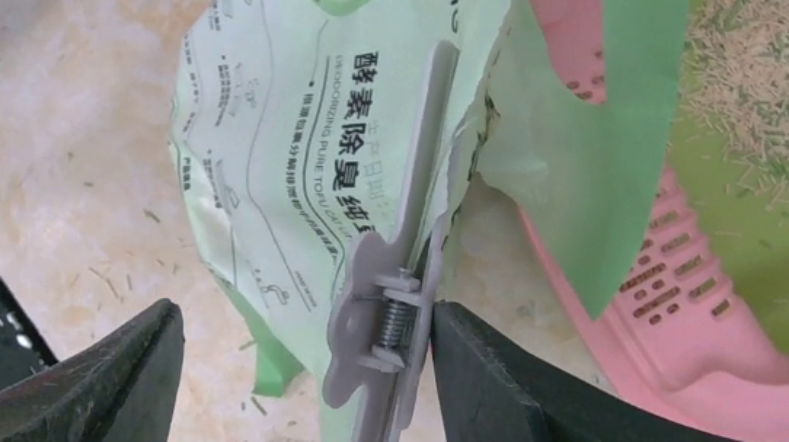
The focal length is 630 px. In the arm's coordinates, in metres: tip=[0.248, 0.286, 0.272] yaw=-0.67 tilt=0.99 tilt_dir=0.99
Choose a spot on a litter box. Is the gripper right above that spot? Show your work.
Litter box: at (730, 352)
Where the gripper would land: (371, 304)
Offset right in the image: about 0.167 m
Offset up in the image: about -0.021 m
Image right, in the arm's axes = (cos(yaw), sin(yaw)) = (cos(-0.67), sin(-0.67)) = (0.784, -0.621)
Image up, in the arm's axes = (-sin(yaw), cos(yaw)) = (0.621, 0.784)
Move = offset right * image right + offset up * image up = 0.167 * (0.784, -0.621) + (-0.021) * (0.621, 0.784) = (0.118, -0.120) m
Target = tip + move = (0.248, 0.286) + (0.118, -0.120) = (0.366, 0.166) m
Distance to move = sqrt(0.118^2 + (-0.120)^2) = 0.168 m
Lined up (within 0.02 m)? 0.168 >= 0.02, so no
